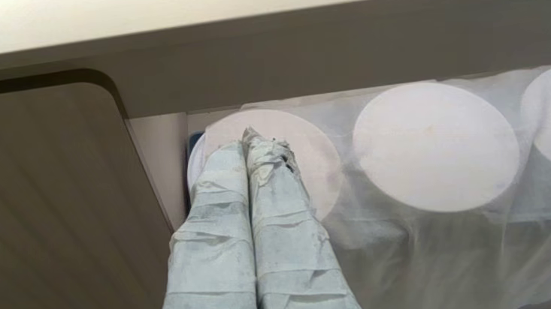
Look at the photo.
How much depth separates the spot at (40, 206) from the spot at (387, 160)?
28.1 centimetres
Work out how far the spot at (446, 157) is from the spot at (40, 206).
60.2 centimetres
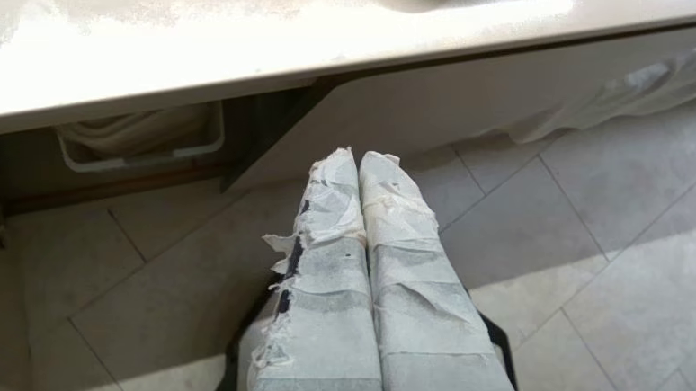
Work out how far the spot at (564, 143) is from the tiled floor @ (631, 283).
40.4 centimetres
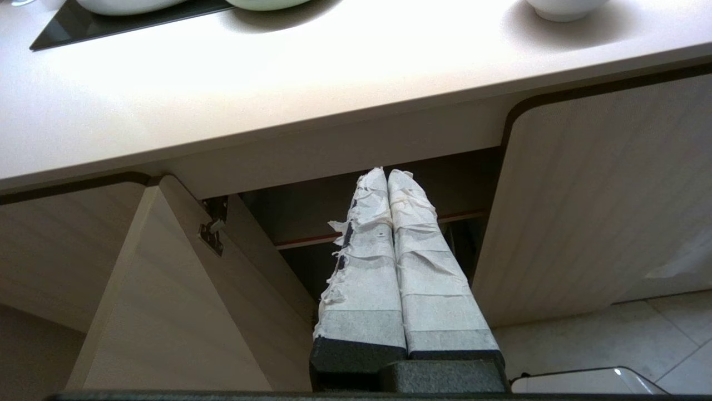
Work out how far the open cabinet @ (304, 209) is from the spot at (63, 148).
49.9 centimetres
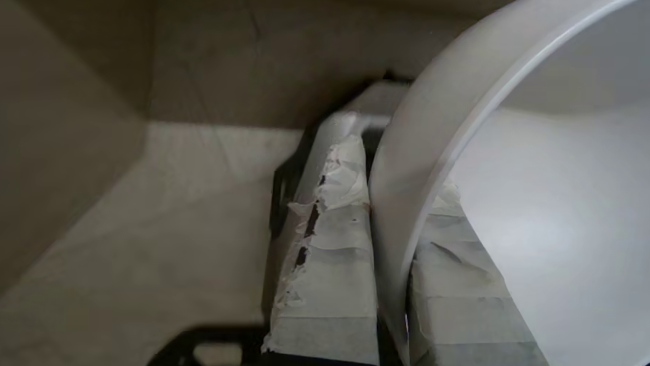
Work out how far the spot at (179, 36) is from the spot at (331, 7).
37.0 centimetres
